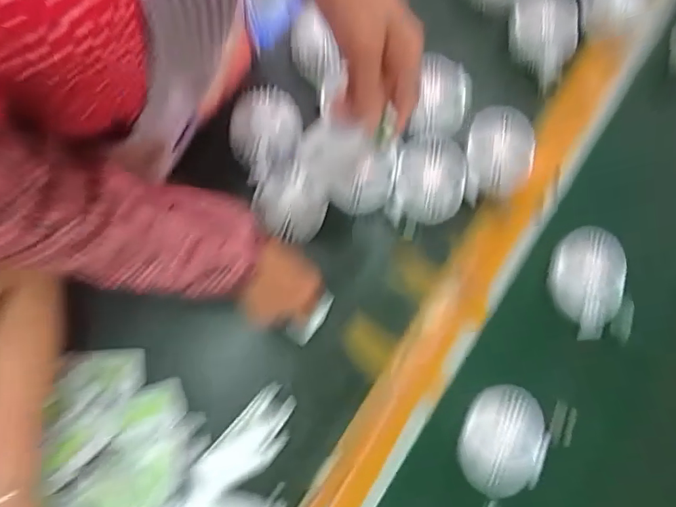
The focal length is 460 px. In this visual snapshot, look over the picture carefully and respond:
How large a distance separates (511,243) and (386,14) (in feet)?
1.16

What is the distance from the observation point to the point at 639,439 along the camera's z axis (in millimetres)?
647

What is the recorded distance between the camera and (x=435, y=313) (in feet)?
1.92

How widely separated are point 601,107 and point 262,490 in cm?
67.8

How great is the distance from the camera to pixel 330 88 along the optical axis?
1.975 ft

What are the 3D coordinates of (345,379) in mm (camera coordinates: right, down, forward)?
(10, 156, 569)

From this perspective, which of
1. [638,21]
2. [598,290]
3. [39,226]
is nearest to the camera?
[39,226]

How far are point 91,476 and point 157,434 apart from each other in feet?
0.24

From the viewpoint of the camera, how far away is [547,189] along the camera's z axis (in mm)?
621

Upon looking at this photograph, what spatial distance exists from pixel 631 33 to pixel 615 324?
0.45 meters

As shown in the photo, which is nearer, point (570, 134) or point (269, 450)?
point (269, 450)

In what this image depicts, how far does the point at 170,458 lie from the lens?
20.27 inches

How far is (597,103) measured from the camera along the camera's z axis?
0.64 metres

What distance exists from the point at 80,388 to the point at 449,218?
1.546 feet

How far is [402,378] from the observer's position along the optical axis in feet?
1.87

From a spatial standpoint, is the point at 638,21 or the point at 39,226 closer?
the point at 39,226

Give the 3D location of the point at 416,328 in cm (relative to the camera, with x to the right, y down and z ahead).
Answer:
(10.2, 9.7, 58.7)

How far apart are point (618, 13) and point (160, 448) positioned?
875 millimetres

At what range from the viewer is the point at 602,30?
0.69m

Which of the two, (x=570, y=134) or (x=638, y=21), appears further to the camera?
(x=638, y=21)

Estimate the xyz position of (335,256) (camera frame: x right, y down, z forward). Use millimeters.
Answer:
(-3, 4, 609)

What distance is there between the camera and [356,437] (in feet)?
1.81

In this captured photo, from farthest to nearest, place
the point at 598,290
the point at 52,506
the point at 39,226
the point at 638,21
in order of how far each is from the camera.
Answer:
the point at 638,21 > the point at 598,290 > the point at 52,506 > the point at 39,226
